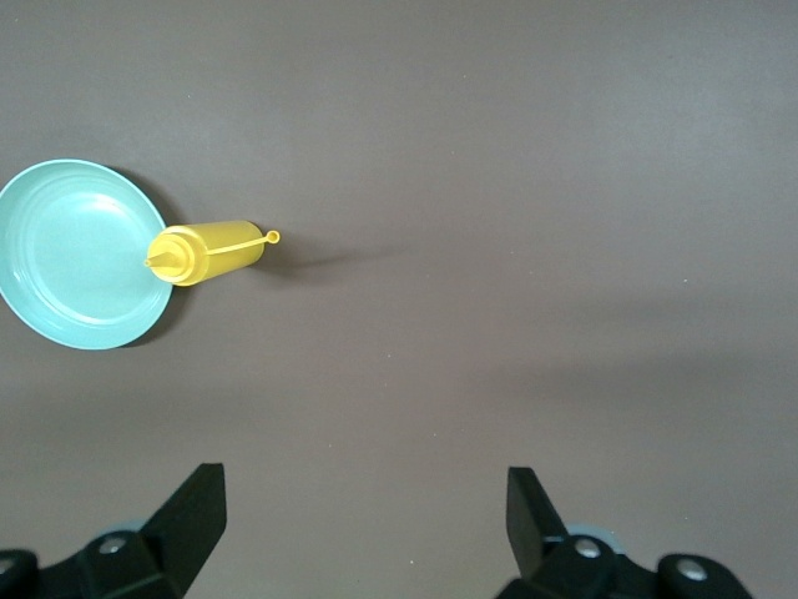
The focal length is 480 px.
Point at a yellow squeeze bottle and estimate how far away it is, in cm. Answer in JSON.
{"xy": [187, 255], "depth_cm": 37.2}
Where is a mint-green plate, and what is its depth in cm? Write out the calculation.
Pixel: (79, 227)
Edges: (86, 161), (86, 348)
Size in the image = 348 − 161 = 187 px
Actual size ≈ 19.7 cm
Depth = focal length × actual size ÷ size in the image = 480 × 19.7 ÷ 187 = 50.6 cm
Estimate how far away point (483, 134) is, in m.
0.480
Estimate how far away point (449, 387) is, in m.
0.534
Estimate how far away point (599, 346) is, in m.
0.518
